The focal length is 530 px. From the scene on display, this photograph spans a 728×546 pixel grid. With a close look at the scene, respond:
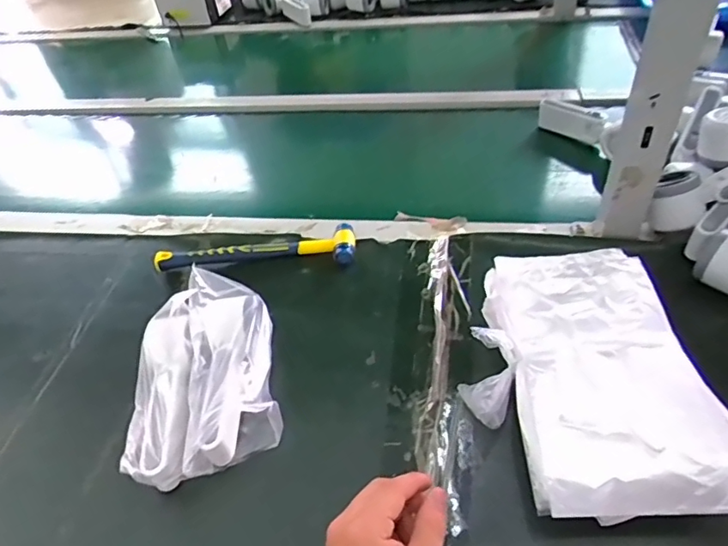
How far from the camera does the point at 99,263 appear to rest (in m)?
0.683

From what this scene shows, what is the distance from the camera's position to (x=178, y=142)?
210.4cm

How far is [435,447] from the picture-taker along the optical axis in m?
0.467

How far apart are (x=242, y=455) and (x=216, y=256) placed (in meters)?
0.256

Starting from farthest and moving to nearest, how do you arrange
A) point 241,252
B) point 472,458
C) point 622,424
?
point 241,252 → point 472,458 → point 622,424

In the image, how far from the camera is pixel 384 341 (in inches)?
21.92

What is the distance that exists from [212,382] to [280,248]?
213mm

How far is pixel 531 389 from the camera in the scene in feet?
1.443

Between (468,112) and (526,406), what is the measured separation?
58.8 centimetres

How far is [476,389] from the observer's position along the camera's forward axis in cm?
49.1

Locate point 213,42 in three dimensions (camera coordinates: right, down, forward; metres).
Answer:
(-0.355, -0.543, 1.255)

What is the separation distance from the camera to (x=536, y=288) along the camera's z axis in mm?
505

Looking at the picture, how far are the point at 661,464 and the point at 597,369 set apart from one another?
81 mm

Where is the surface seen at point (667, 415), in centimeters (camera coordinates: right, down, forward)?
(23.5, 11.0, 41.2)

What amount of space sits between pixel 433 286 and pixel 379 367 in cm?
11.8

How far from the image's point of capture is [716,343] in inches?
20.40

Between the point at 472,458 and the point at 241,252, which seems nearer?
the point at 472,458

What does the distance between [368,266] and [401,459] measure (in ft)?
0.783

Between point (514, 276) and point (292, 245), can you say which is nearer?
point (514, 276)

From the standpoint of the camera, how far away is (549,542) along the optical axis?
0.412 metres

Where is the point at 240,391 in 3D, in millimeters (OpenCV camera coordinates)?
(-109, 105, 470)

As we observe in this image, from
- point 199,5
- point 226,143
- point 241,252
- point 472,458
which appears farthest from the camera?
point 226,143
